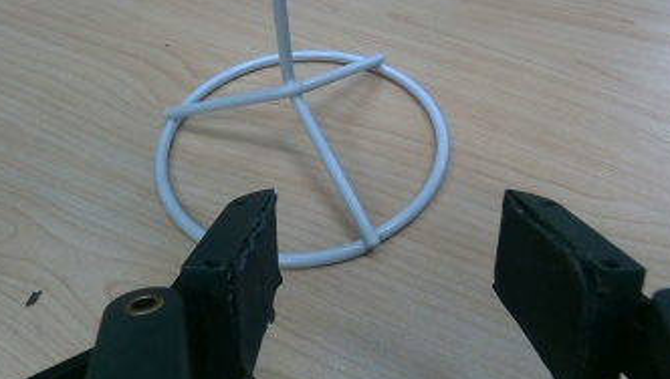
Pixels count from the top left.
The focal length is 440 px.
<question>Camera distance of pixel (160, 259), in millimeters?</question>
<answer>175 millimeters or so.</answer>
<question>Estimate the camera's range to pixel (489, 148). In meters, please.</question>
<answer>0.203 meters, roughly.</answer>
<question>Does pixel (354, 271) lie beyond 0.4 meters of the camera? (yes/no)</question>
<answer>No.</answer>
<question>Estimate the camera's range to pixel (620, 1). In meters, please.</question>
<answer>Approximately 0.279 meters.</answer>
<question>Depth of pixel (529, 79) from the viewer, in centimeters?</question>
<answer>23.3 centimeters.</answer>
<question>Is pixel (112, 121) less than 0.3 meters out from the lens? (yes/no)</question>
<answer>Yes.</answer>
